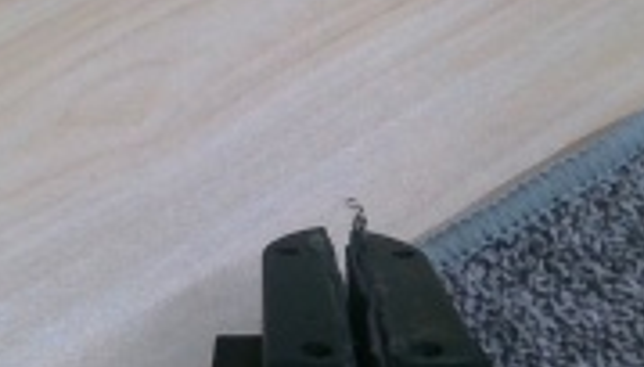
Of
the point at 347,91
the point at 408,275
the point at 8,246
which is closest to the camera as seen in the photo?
the point at 408,275

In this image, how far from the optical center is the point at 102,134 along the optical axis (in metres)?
0.135

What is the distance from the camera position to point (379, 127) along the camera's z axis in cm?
14.2

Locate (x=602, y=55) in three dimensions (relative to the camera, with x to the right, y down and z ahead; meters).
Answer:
(0.053, -0.024, 0.155)

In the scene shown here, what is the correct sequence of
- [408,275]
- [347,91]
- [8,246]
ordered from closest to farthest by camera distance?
1. [408,275]
2. [8,246]
3. [347,91]

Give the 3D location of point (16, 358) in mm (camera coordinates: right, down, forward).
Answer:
(-47, 27, 115)

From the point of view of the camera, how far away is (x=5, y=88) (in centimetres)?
13.7

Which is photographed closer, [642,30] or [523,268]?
[523,268]

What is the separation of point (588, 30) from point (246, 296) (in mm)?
86

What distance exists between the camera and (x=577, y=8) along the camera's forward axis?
161 millimetres

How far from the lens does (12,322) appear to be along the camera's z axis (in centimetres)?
11.7

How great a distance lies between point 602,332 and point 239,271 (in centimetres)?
6.0

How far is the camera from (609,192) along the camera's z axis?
141 millimetres

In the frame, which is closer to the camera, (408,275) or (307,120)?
(408,275)

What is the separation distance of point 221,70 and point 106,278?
0.045m

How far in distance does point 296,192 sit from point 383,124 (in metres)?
0.021

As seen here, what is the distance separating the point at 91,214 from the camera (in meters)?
0.127

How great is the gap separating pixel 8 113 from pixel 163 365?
0.175 feet

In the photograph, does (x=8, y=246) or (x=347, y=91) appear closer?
(x=8, y=246)

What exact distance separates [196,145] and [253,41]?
0.081 feet

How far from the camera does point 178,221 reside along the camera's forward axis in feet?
0.422

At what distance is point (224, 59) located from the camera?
14.5 centimetres

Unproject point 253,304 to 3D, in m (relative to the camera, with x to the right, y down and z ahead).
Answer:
(-0.011, 0.019, 0.123)
